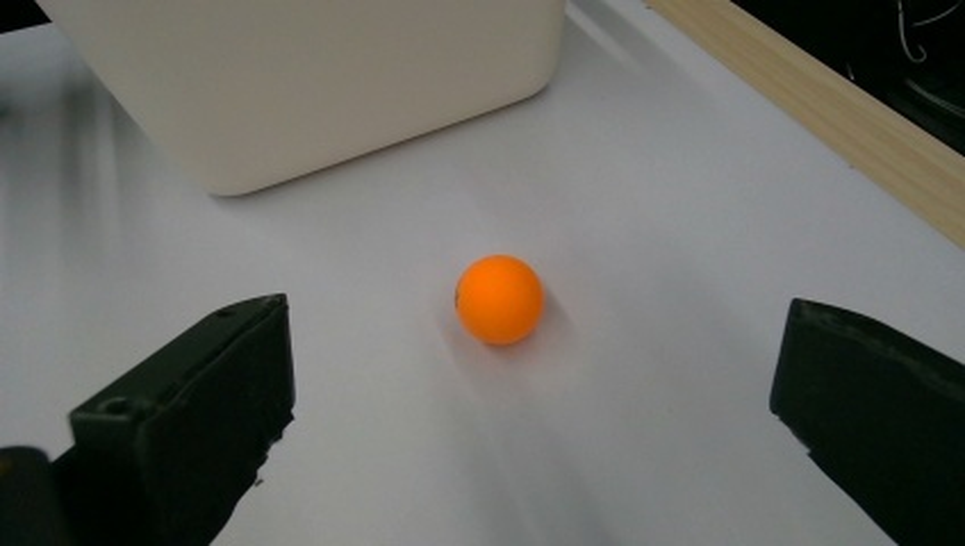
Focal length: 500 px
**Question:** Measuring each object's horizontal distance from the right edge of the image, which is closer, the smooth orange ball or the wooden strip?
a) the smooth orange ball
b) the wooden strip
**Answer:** b

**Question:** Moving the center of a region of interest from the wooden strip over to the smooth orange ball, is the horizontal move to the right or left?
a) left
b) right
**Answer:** a

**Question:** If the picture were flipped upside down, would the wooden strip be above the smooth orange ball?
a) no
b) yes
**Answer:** a

